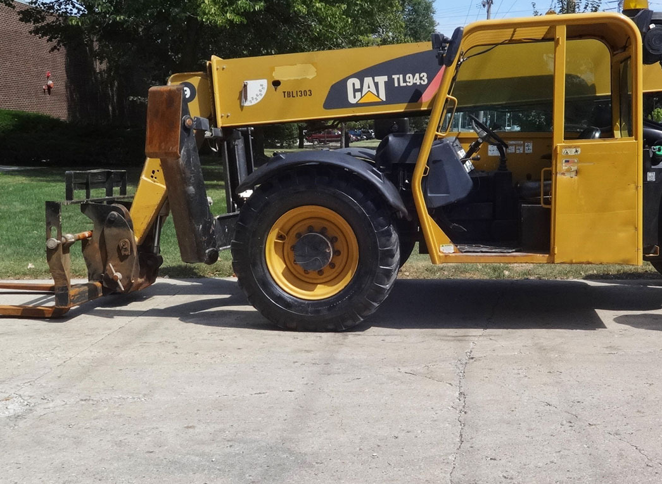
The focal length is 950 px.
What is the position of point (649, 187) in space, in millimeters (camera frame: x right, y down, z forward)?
(2508, -430, 7386)

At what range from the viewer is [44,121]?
2881cm

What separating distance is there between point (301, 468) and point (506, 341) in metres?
3.03

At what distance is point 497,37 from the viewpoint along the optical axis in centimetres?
768

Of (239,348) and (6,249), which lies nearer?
(239,348)

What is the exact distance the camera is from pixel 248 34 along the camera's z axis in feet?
74.8

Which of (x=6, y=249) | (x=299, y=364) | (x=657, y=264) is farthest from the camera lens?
(x=6, y=249)

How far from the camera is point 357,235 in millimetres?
7518

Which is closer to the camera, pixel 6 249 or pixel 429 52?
pixel 429 52

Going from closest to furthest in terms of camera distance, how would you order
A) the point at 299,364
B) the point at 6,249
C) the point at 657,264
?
the point at 299,364
the point at 657,264
the point at 6,249

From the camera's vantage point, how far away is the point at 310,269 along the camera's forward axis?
7695 mm

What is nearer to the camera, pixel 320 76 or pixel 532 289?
pixel 320 76

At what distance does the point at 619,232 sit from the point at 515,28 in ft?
5.86

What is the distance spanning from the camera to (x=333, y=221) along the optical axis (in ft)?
25.2

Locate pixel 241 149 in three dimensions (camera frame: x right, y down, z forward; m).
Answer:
(-0.79, -0.81, 8.60)

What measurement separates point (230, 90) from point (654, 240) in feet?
12.2

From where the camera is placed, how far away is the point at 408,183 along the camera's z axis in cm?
799

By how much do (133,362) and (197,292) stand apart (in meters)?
2.89

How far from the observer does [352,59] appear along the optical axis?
7.95m

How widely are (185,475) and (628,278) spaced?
6.61 meters

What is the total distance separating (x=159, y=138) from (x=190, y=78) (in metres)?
0.76

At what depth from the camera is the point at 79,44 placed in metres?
26.7

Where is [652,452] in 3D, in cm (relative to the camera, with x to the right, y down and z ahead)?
(161, 105, 460)
